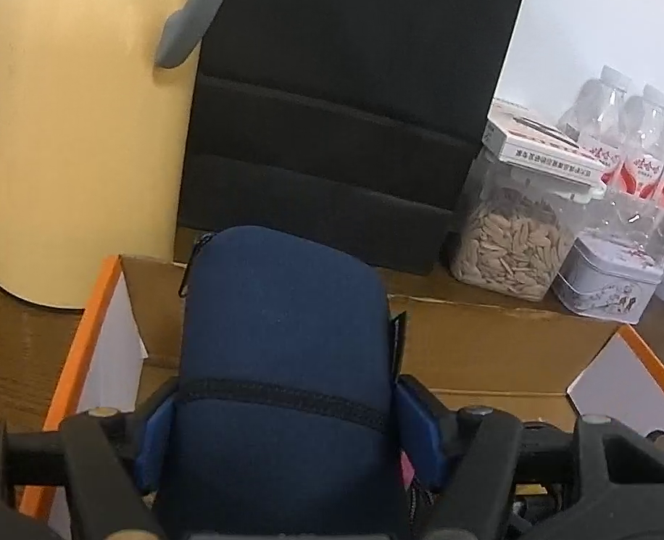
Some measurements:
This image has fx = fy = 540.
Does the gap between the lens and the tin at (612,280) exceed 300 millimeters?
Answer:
yes
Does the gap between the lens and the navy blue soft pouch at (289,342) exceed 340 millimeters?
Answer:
no
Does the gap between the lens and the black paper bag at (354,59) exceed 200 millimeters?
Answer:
yes
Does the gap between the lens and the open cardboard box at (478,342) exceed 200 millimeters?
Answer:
yes
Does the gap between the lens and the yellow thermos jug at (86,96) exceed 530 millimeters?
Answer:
no
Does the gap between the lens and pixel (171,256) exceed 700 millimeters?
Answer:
no
